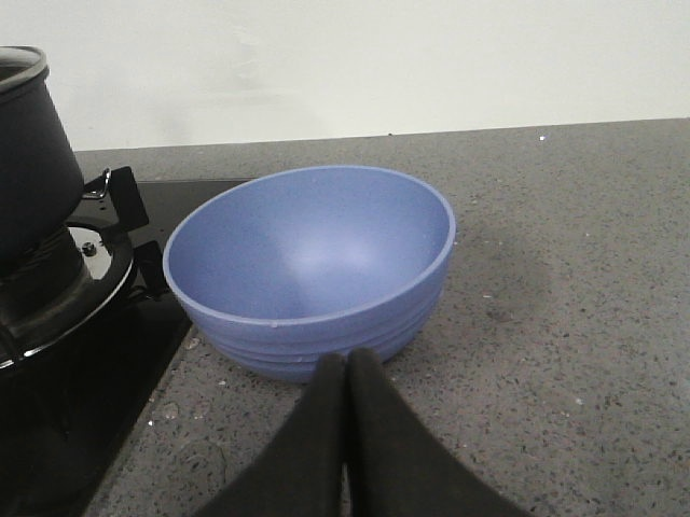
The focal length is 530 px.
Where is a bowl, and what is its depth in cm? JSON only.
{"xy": [314, 270], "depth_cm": 34.2}
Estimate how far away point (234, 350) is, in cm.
23.4
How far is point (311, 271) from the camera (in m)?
0.342
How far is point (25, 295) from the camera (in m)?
0.327
